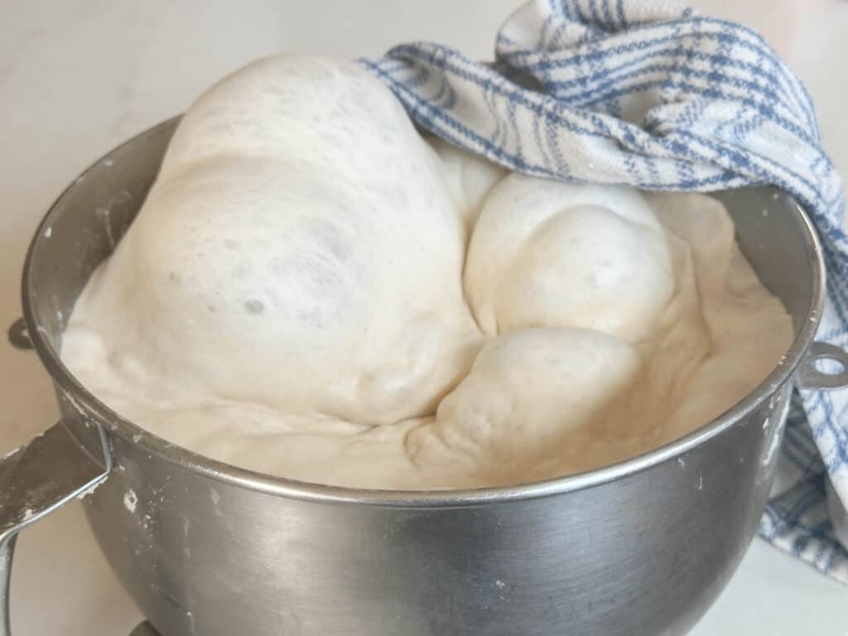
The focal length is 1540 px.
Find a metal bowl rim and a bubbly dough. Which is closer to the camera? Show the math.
Metal bowl rim: at (401, 496), depth: about 37.3 cm
Bubbly dough: at (408, 301), depth: about 52.1 cm
Depths: 37.3 < 52.1
Closer to the camera: metal bowl rim
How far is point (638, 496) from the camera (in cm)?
39.5
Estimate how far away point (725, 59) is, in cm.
51.6
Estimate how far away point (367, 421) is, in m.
0.50
